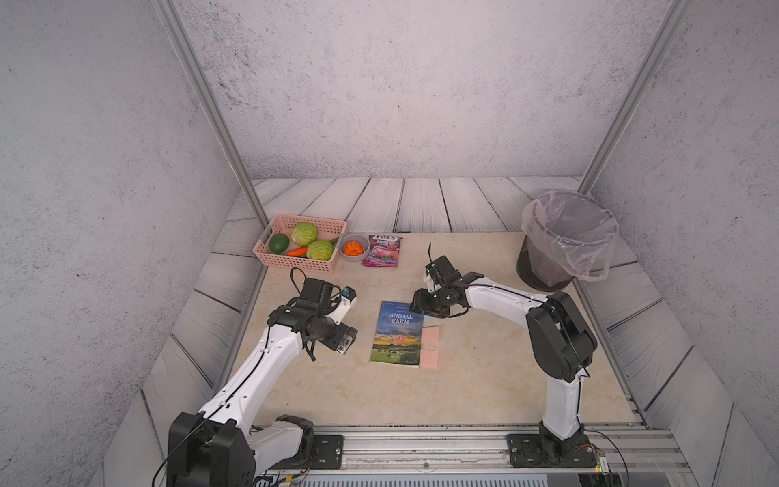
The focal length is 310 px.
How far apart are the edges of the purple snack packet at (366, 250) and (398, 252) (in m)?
0.117
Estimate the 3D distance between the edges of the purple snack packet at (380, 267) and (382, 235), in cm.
12.5
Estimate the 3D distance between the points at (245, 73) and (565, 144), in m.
0.975
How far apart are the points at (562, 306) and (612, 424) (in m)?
0.530
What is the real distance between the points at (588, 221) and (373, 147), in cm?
72.4
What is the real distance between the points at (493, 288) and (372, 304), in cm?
48.8
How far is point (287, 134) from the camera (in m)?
0.964
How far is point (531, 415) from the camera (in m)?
0.807
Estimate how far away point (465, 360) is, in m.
0.904
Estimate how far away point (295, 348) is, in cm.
54.7
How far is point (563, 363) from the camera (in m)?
0.505
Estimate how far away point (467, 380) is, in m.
0.859
